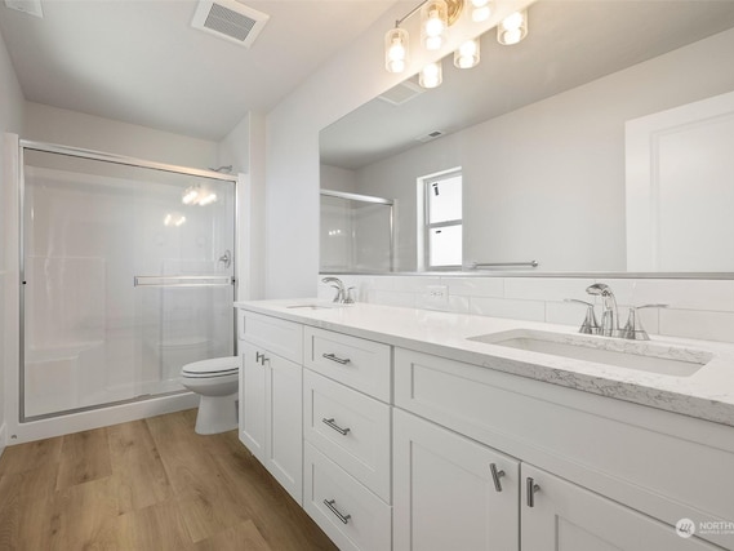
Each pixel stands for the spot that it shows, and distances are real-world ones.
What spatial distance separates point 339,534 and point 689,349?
3.60 ft

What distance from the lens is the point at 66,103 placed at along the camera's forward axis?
273cm

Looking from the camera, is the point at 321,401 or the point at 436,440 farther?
the point at 321,401

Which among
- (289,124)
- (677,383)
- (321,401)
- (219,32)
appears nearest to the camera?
(677,383)

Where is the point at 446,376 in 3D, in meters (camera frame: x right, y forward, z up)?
(0.18, 0.84, -0.23)

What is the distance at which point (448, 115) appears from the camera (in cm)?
157

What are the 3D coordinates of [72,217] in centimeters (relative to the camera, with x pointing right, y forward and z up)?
(-216, 262, 42)

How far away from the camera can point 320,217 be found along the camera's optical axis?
228cm

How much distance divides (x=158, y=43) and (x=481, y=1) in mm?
1785

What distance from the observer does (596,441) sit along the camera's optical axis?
601 millimetres

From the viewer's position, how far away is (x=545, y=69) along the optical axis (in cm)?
125

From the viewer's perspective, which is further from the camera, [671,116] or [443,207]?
[443,207]

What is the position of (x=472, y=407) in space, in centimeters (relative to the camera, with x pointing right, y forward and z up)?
(22, 78, -28)

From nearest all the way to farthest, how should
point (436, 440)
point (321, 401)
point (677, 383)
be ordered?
point (677, 383), point (436, 440), point (321, 401)

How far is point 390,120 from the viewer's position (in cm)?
185

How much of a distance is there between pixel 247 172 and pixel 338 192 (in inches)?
47.3

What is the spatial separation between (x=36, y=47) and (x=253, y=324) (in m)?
2.06

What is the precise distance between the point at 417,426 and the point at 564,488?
0.35m

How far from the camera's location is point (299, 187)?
97.9 inches

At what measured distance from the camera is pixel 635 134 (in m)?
1.04

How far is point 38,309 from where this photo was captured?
93.0 inches

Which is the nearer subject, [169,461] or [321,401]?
[321,401]

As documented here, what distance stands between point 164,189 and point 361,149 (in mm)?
1835
